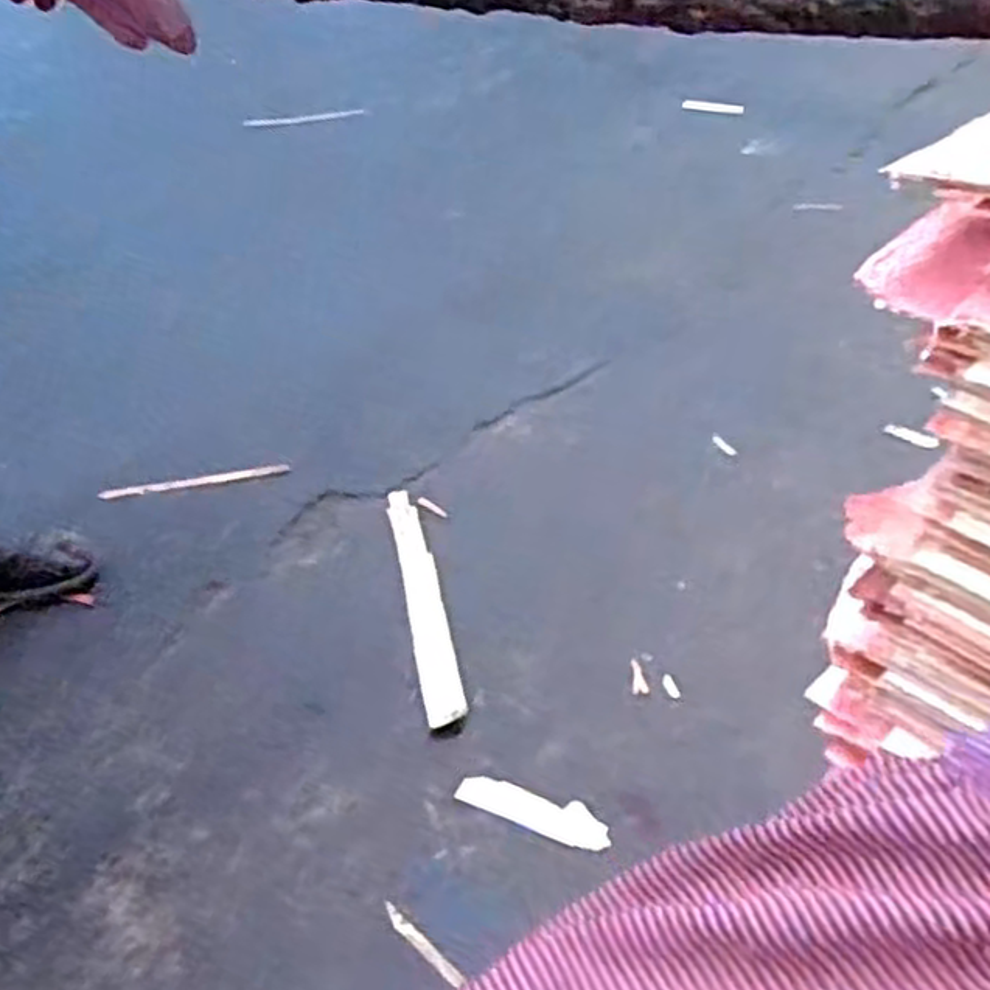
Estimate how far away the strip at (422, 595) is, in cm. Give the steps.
Edges: (398, 490), (451, 727)
Actual size ≈ 28.7 cm
Apparent size = √((451 - 398)² + (727 - 490)²) = 243 px
Focal length ≈ 1060 px
Depth = focal length × actual size / apparent size = 1060 × 28.7 / 243 = 125.2 cm
